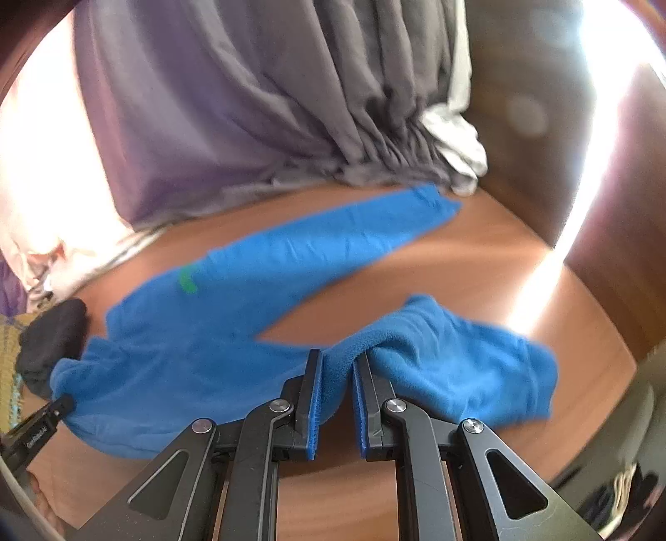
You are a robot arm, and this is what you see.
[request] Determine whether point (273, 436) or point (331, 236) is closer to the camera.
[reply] point (273, 436)
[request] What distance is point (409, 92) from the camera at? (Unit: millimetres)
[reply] 296 mm
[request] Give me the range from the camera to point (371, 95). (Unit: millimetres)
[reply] 312 mm
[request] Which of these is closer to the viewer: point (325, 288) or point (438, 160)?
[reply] point (325, 288)
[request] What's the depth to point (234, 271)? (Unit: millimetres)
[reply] 337 mm
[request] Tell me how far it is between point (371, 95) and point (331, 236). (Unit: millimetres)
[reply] 236 mm
